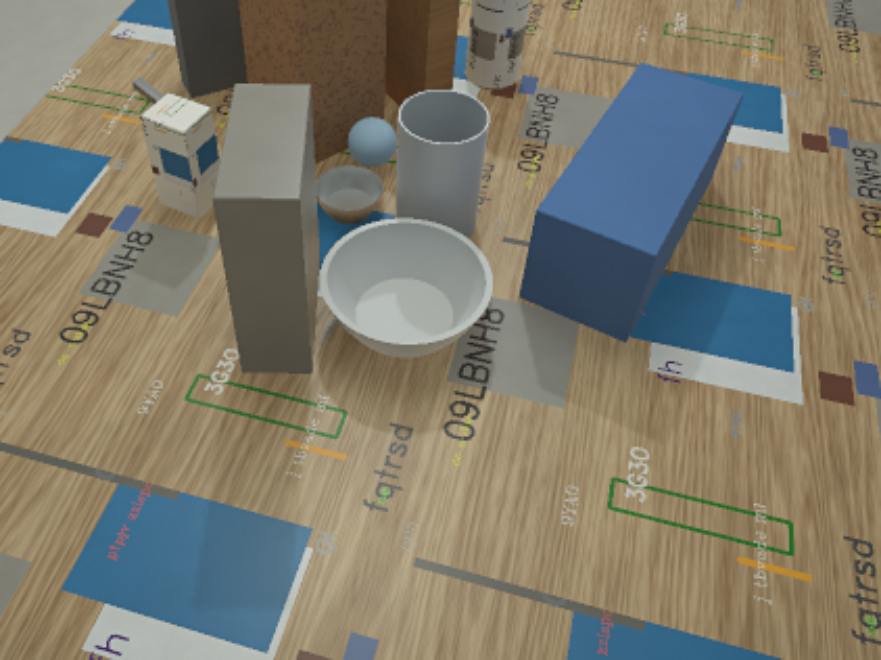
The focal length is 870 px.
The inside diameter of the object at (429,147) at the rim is 6.4 centimeters.
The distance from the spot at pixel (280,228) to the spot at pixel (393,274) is 17.6 centimeters.
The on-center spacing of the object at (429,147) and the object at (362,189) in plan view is 7.2 centimeters.
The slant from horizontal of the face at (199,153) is 89°.
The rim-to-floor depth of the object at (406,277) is 4.0 centimeters.
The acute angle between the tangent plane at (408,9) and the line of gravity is 0°.
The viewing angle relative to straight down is 40°.
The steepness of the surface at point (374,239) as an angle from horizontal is 67°.
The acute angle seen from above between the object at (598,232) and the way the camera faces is 24°.
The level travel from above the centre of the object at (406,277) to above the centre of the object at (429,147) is 10.9 centimeters.
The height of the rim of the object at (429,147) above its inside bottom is 10.2 centimeters.
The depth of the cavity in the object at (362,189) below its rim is 1.9 centimeters.
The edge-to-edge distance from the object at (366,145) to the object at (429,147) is 3.8 centimeters.
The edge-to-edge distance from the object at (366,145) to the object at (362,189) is 1.7 centimeters.
